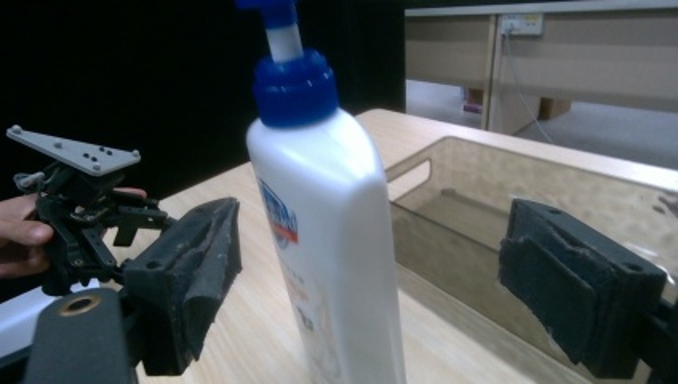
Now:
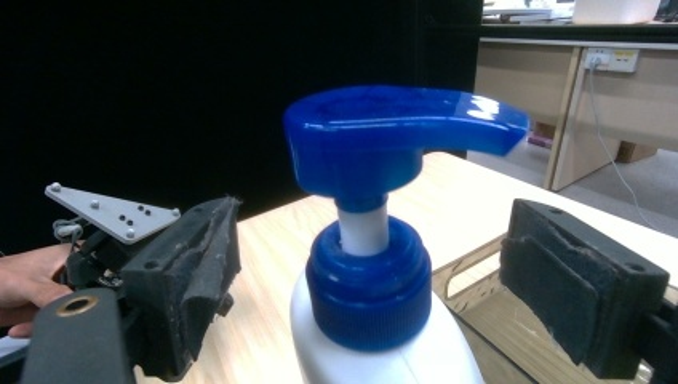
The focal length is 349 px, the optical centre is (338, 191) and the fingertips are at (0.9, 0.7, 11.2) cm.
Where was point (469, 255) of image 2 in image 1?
[397, 164]
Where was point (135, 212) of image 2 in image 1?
[97, 151]
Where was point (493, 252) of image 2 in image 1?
[422, 160]
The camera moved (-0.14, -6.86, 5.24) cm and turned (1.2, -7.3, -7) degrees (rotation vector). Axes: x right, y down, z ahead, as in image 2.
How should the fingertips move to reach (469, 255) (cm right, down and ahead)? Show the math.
Same point in image 1: (397, 164)
Lens distortion: small
Corrected for the turn = (397, 164) rotated by (-1.2, 7.3, 7) degrees = (446, 181)
Parallax in y = 181 - 255 = -74 px
Pixels from centre = 181 - 191 = -10 px
Depth = (focal length * move down - pixels from centre * move ahead) / parallax = (349 * (-6.86) - (-10) * 5.24) / (-74) = (-2394.14 - (-52.4)) / (-74) = -2341.74 / (-74) = 31.6 cm
Right of the camera = (x - centre x) * depth / focal length = (469 - 338) * 31.6 / 349 = 11.9 cm
Down from the camera = (y - centre y) * depth / focal length = (255 - 191) * 31.6 / 349 = 5.8 cm
From the fingertips = (right, down, depth) - fingertips = (11.9, 5.8, 31.6) - (0.9, 0.7, 11.2) = (11.0, 5.1, 20.4) cm
Would the fingertips close on that exact spot? no
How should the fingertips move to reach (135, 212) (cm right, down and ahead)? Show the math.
Same point in image 1: (97, 151)
Lens distortion: small
Corrected for the turn = (97, 151) rotated by (-1.2, 7.3, 7) degrees = (164, 137)
Parallax in y = 137 - 212 = -75 px
Pixels from centre = 137 - 191 = -54 px
Depth = (focal length * move down - pixels from centre * move ahead) / parallax = (349 * (-6.86) - (-54) * 5.24) / (-75) = (-2394.14 - (-282.96)) / (-75) = -2111.18 / (-75) = 28.1 cm
Right of the camera ~ -16.5 cm
Down from the camera ~ 1.6 cm
From the fingertips = (right, down, depth) - fingertips = (-16.5, 1.6, 28.1) - (0.9, 0.7, 11.2) = (-17.4, 0.9, 16.9) cm
Would the fingertips close on that exact spot? no
